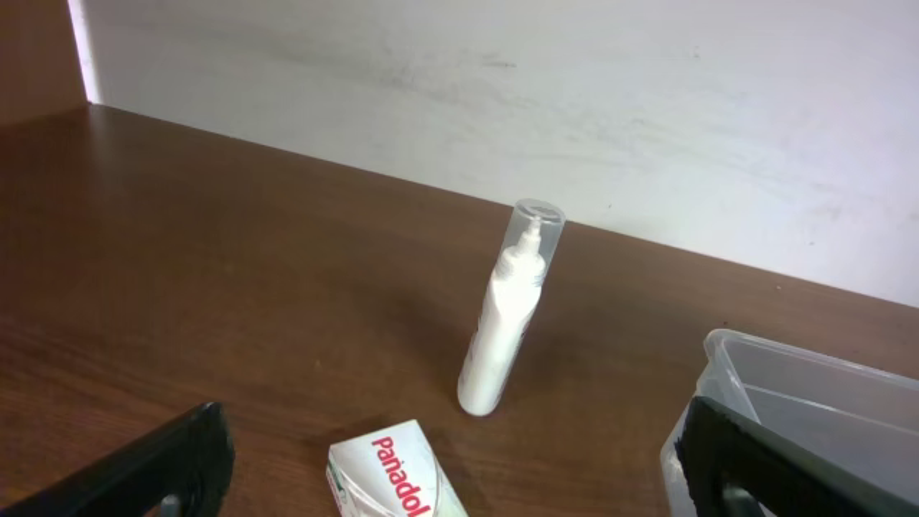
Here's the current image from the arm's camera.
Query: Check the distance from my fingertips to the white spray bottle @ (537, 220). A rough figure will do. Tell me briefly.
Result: It's 18 cm.
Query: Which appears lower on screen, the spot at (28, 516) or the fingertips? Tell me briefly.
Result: The spot at (28, 516) is lower in the picture.
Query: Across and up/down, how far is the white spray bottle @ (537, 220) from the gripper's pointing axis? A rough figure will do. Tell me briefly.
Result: Move the gripper 4 cm right and 2 cm down.
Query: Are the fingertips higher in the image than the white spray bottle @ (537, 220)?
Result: No.
